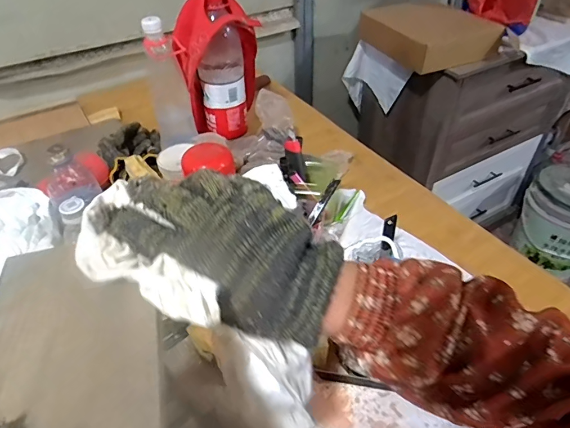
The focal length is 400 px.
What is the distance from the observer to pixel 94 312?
8.74 inches

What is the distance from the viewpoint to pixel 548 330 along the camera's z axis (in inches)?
9.90

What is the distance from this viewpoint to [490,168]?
1.497 meters

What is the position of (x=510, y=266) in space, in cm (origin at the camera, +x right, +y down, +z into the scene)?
(33.6, 7.8, 60.8)

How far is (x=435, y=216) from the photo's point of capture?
2.257 feet

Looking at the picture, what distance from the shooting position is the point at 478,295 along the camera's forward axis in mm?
261

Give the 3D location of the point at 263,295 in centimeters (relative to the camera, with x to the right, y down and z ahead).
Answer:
(-1.3, 4.6, 23.0)

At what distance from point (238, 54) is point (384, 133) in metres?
0.802

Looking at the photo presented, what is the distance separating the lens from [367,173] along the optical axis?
2.620ft

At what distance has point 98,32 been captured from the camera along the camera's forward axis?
1.018m

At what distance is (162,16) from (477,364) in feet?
3.629

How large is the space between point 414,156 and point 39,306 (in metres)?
1.327

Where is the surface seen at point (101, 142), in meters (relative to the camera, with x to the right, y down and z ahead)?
(-0.352, -0.136, 0.758)

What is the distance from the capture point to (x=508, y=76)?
122.2cm

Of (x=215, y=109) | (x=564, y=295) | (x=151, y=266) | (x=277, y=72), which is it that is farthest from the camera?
(x=277, y=72)

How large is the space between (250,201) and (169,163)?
1.594ft

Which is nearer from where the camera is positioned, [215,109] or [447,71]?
[215,109]

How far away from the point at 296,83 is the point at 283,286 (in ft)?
4.201

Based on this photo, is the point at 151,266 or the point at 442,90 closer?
the point at 151,266

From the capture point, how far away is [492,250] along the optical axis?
63.0cm

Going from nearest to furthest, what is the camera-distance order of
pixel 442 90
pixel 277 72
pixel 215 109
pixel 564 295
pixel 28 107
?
1. pixel 564 295
2. pixel 215 109
3. pixel 28 107
4. pixel 442 90
5. pixel 277 72

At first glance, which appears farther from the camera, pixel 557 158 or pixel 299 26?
pixel 557 158

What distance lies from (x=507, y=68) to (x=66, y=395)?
134.5 centimetres
